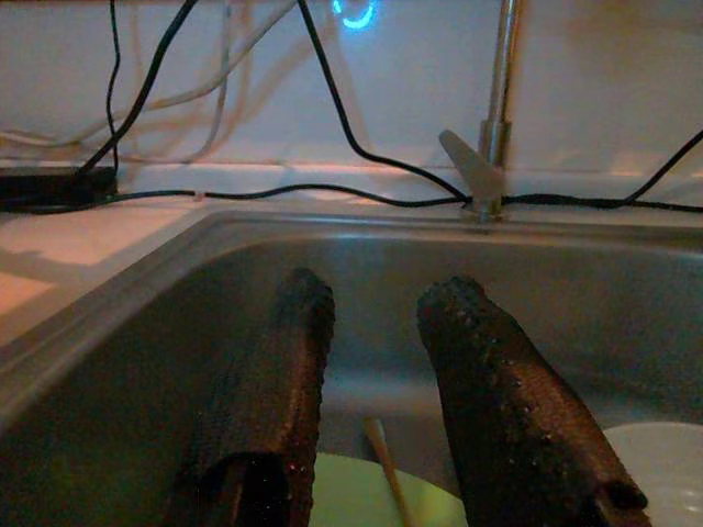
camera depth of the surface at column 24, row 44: 459 mm.
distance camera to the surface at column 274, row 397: 63 mm.
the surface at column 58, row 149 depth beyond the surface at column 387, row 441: 111 mm.
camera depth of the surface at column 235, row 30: 429 mm.
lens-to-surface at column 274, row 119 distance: 458 mm.
